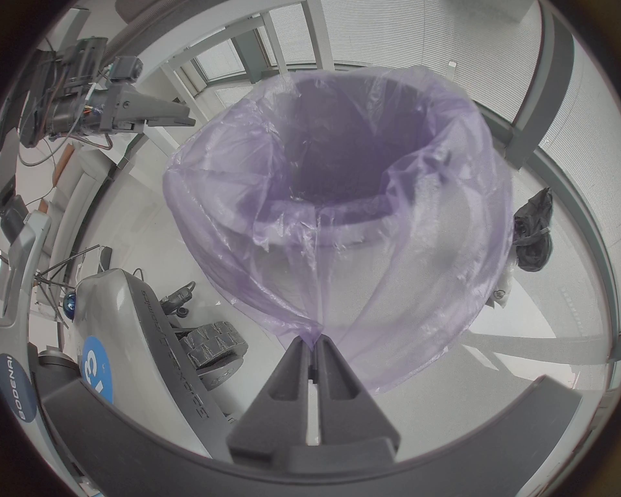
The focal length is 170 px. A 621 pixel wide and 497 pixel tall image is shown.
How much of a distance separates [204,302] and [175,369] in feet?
0.731

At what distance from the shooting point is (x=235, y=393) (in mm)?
247

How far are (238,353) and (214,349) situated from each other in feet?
0.195

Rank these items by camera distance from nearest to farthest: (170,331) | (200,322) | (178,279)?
(170,331) → (200,322) → (178,279)

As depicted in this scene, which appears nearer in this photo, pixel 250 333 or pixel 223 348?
pixel 223 348

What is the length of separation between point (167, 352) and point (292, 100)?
0.981 ft

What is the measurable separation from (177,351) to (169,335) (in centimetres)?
2.2

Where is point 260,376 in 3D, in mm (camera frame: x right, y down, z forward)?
(-88, 227, 248)

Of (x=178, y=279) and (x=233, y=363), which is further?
(x=178, y=279)

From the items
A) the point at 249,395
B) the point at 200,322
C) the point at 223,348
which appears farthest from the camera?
the point at 200,322

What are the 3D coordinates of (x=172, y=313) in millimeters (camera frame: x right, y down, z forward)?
(-267, 126, 256)

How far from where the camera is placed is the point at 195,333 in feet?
0.656

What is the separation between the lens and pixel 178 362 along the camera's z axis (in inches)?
5.00

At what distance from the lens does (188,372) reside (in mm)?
127

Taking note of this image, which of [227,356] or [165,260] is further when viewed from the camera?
[165,260]

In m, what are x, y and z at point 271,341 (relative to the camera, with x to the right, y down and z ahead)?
(-0.069, 0.163, 0.270)

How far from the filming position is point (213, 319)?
298mm

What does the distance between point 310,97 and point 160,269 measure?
1.891 ft

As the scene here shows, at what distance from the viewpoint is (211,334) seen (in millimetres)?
215

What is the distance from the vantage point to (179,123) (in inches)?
6.71

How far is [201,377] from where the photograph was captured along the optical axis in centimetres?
15.5

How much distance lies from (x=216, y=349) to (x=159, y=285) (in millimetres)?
371

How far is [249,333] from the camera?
0.901ft
